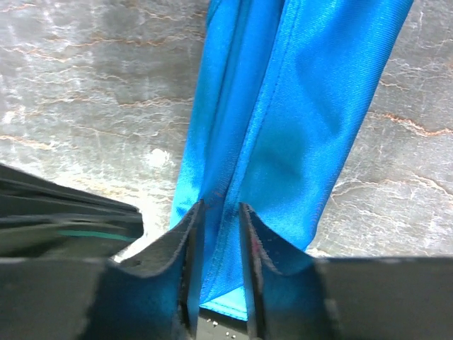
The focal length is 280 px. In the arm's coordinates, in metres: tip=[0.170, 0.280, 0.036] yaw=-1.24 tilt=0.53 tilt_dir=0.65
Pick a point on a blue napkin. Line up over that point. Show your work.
Blue napkin: pixel (291, 69)
Going straight down, the gripper lands at: (222, 207)
Error right in the image ≈ 0.032 m
Error up in the image ≈ 0.071 m
Image right, in the arm's axes = (cos(yaw), sin(yaw)) = (cos(-1.24), sin(-1.24)) = (0.325, -0.946)
Image up, in the arm's axes = (-sin(yaw), cos(yaw)) = (0.946, 0.325)
Move = error right × image right + error up × image up = 0.032 × (0.325, -0.946) + 0.071 × (0.946, 0.325) = (0.078, -0.007) m
Goal = tip + move = (0.170, 0.280) + (0.078, -0.007) = (0.248, 0.273) m
Length of the move = √(0.078² + (-0.007)²) = 0.078 m
Lined up before the move (within 0.02 m)? 0.078 ≥ 0.02, so no
